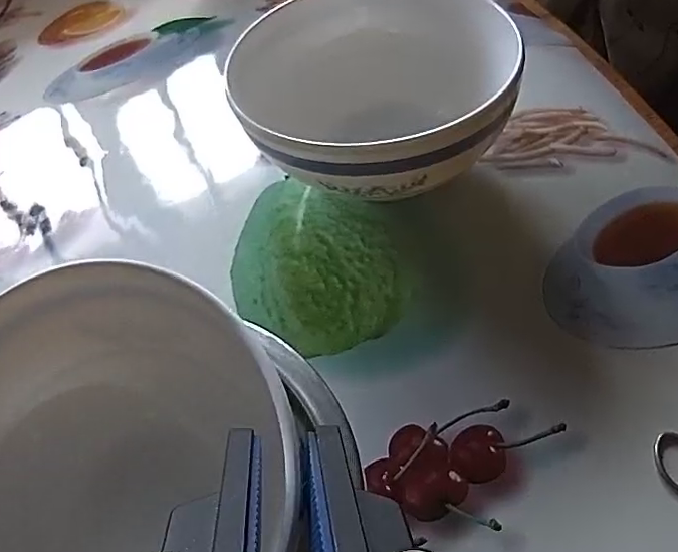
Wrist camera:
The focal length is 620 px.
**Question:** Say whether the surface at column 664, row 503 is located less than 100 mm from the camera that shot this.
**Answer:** No.

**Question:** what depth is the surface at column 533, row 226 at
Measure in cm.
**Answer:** 22.8 cm.

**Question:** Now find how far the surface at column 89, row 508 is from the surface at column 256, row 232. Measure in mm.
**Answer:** 138 mm.

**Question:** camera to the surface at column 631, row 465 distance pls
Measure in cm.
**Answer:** 16.8 cm.

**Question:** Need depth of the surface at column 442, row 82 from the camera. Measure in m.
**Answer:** 0.248 m.

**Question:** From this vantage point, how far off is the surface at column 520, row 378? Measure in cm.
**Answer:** 19.3 cm.

